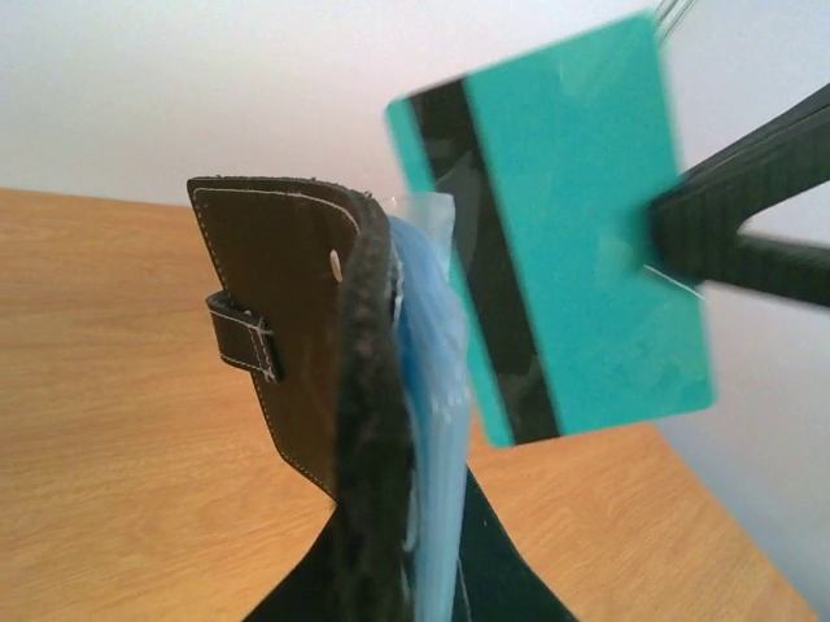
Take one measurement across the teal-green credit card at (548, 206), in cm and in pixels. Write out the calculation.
Physical size ≈ 8.3 cm
Edges: (518, 57), (594, 428)
Apparent size = √((594 - 518)² + (428 - 57)²) = 379 px
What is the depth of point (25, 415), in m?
0.335
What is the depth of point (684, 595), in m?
0.511
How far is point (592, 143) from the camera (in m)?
0.098
